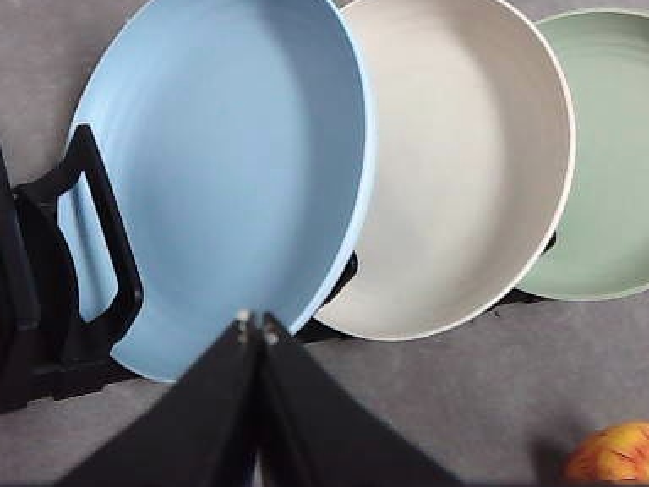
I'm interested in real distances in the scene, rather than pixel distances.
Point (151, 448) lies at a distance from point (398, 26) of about 39 cm.
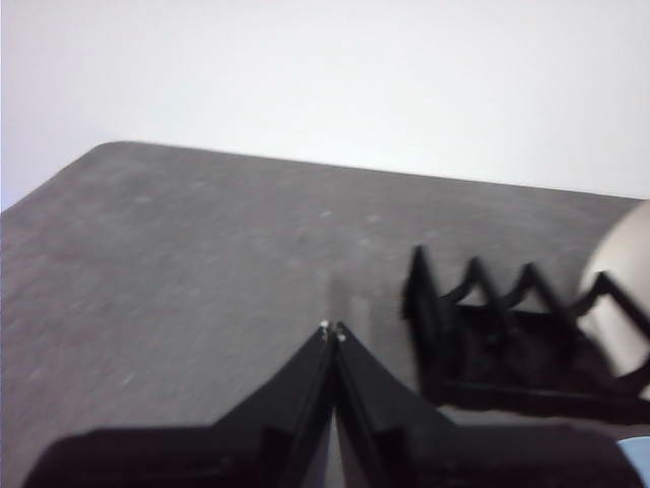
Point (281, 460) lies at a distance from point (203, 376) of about 30 cm.
